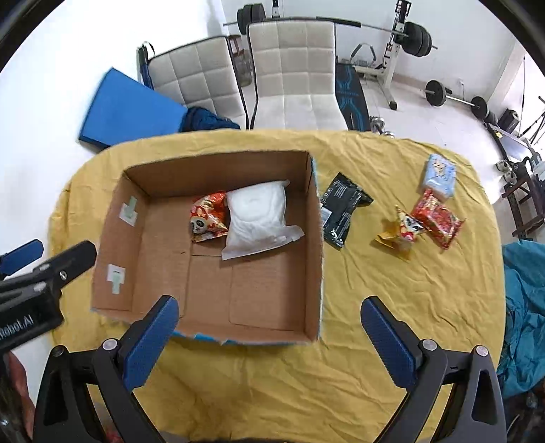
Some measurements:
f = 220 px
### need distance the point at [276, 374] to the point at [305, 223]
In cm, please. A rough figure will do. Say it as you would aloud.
Twenty-four centimetres.

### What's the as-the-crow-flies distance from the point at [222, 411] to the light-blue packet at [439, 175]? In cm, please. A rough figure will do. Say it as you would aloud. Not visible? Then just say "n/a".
Sixty centimetres.

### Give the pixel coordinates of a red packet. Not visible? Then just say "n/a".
[436, 217]

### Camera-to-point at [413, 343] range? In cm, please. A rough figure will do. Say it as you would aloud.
Six centimetres.

